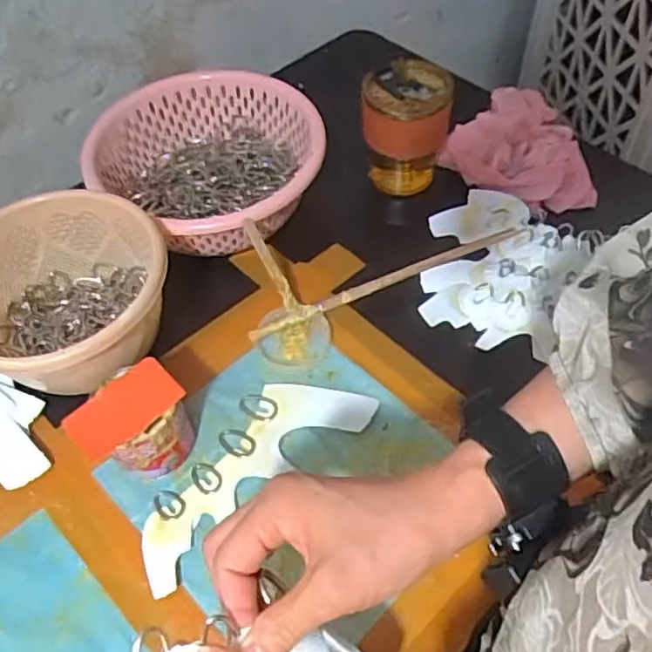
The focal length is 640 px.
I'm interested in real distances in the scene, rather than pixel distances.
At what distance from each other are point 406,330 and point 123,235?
0.266 meters

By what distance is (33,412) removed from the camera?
52.4cm

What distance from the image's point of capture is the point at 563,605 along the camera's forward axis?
0.819ft

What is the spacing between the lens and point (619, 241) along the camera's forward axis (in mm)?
348

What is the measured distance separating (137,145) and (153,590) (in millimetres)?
432

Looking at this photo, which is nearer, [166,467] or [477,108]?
[166,467]

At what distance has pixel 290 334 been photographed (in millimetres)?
563

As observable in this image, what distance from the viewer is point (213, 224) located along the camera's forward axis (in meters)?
0.543

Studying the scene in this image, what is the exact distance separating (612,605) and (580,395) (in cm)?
10.3

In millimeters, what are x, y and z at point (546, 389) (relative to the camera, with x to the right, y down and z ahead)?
(110, 31, 315)

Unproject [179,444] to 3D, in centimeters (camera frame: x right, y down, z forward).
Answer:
(-11.2, 9.1, 48.4)

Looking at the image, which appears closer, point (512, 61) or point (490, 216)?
point (490, 216)

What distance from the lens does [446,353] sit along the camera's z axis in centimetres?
55.1

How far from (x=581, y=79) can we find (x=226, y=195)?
57.1 cm

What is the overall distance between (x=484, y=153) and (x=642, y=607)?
0.511 m

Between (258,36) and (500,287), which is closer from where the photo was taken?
(500,287)

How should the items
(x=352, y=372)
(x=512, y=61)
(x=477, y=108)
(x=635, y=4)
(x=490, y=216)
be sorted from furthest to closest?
(x=512, y=61) → (x=635, y=4) → (x=477, y=108) → (x=490, y=216) → (x=352, y=372)

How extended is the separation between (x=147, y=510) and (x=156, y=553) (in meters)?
0.036

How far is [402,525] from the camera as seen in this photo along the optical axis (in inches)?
11.41

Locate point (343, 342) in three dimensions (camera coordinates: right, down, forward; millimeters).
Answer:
(16, 15, 561)

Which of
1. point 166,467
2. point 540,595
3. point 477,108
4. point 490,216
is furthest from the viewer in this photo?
point 477,108

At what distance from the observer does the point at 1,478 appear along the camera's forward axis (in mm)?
499

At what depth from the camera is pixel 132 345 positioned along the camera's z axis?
20.45 inches
